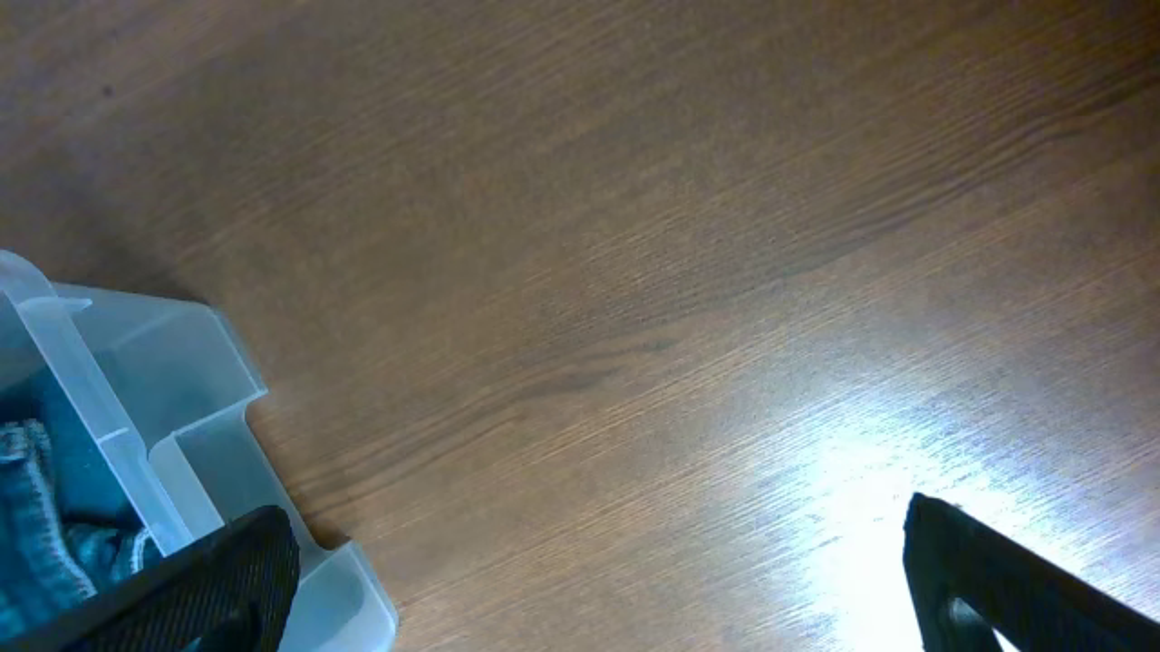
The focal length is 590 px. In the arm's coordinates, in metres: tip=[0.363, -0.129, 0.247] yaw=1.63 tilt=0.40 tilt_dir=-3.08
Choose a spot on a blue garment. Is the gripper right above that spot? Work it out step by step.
Blue garment: at (66, 560)
Where the gripper would land: (577, 372)
Gap right in the image ≈ -0.303 m
Gap up in the image ≈ -0.114 m
Image right, in the arm's axes = (cos(yaw), sin(yaw)) = (cos(1.63), sin(1.63)) = (-0.059, 0.998)
Image up, in the arm's axes = (-sin(yaw), cos(yaw)) = (-0.998, -0.059)
Move = gap right × image right + gap up × image up = -0.303 × (-0.059, 0.998) + (-0.114) × (-0.998, -0.059) = (0.132, -0.296) m
New position = tip + move = (0.363, -0.129) + (0.132, -0.296) = (0.495, -0.425) m
Distance to move = √(0.132² + (-0.296)²) = 0.324 m
Lined up (within 0.02 m)? 0.324 ≥ 0.02, so no
